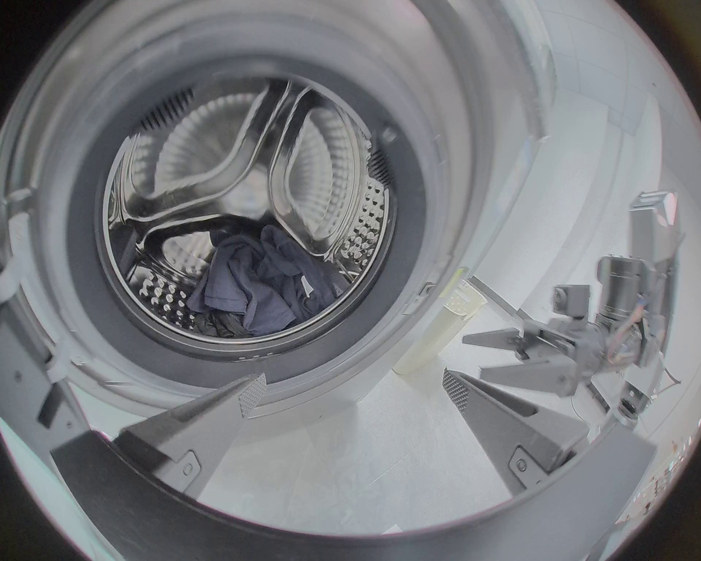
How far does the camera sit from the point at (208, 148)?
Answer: 22.0 cm
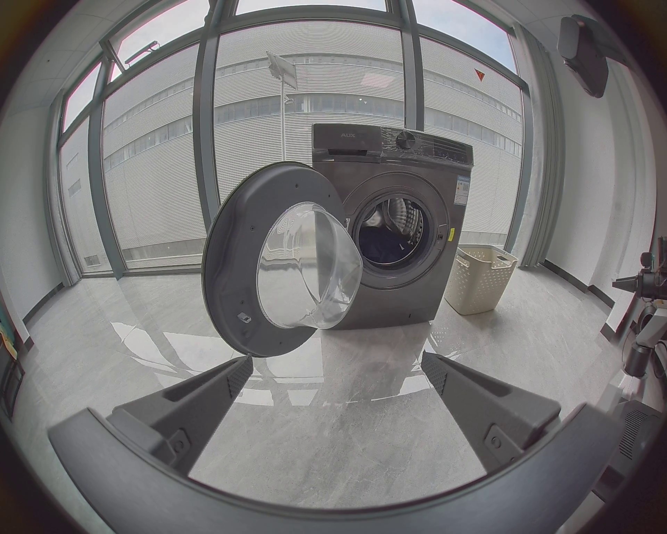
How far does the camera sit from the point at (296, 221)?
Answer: 34.6 cm
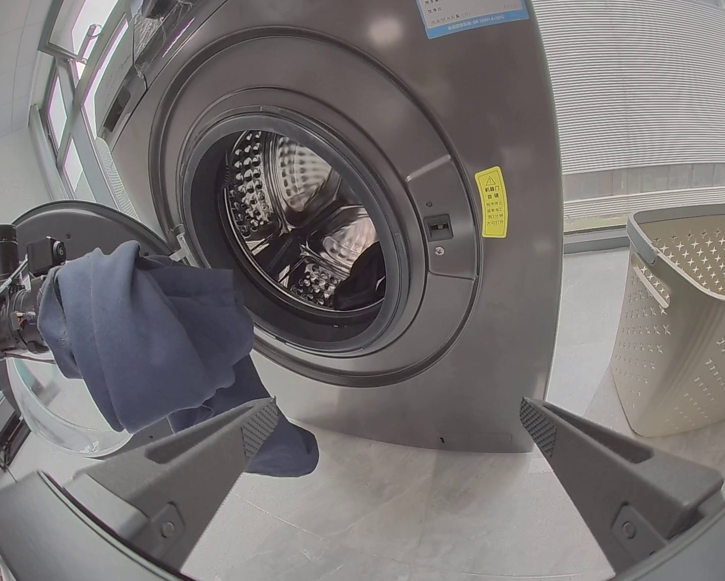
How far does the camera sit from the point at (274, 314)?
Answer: 42.3 cm
